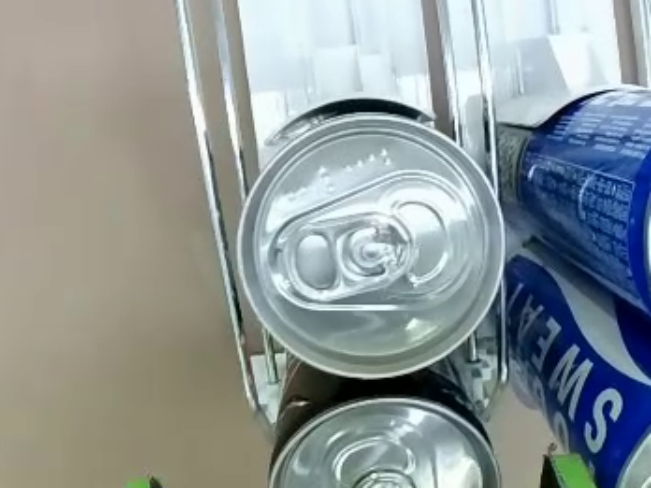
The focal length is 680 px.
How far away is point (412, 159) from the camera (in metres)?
0.127

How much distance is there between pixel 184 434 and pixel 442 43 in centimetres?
19.0

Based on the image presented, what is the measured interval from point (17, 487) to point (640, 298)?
0.285m

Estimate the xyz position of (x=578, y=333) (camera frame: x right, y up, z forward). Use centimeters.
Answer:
(6.5, -2.2, 16.5)

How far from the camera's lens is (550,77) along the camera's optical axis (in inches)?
8.13

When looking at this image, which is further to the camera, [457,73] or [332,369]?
[457,73]

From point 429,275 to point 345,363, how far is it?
2.5 centimetres

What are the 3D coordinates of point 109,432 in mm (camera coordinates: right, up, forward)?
(-95, -82, 278)

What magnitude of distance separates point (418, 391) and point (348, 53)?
0.139 meters

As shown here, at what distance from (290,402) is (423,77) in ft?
0.437

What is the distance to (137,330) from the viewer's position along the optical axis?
0.879 ft

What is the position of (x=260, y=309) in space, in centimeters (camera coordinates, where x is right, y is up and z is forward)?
(-1.3, -1.3, 13.3)

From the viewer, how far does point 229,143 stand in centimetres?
25.3

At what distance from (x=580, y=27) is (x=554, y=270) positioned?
0.331 feet

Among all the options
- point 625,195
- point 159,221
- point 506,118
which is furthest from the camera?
point 159,221

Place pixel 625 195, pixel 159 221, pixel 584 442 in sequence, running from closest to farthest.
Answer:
pixel 625 195, pixel 584 442, pixel 159 221

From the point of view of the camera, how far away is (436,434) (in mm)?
139

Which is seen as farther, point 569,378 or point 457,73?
point 457,73

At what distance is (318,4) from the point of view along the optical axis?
0.233 meters

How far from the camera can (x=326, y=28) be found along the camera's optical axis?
0.769 ft

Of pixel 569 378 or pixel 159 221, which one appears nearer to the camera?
pixel 569 378

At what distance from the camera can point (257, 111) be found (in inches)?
9.50

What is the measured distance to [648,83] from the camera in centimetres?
23.6
